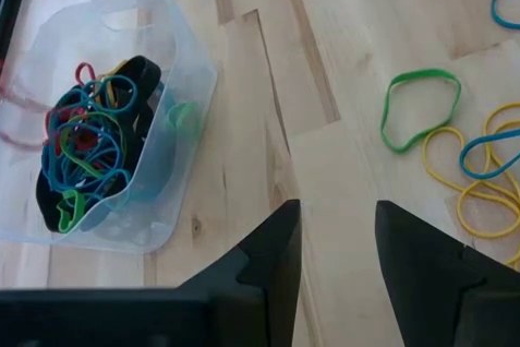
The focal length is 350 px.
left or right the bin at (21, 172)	left
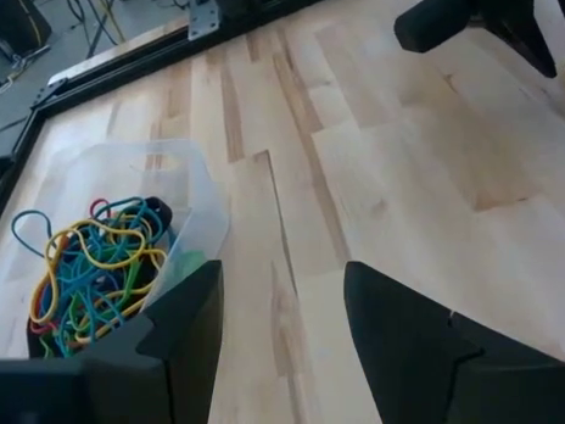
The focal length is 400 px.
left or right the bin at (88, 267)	left
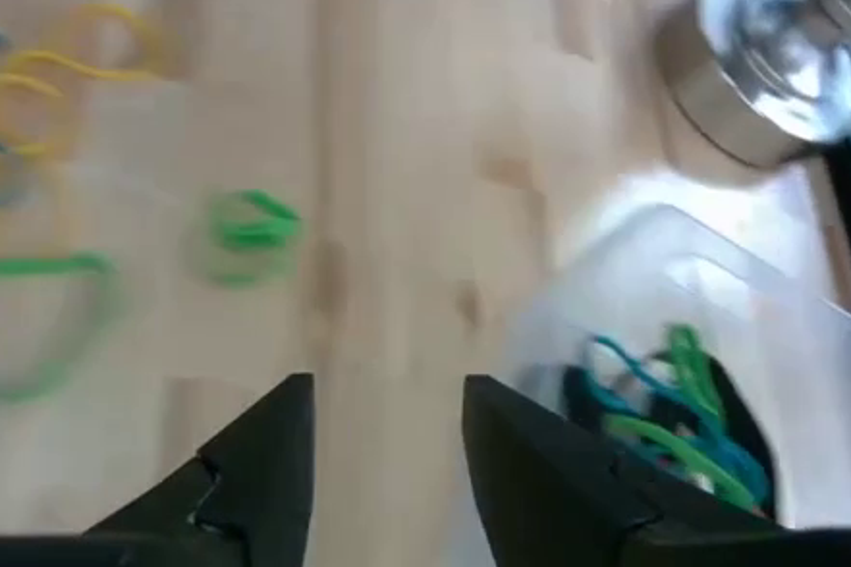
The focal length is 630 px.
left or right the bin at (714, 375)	right
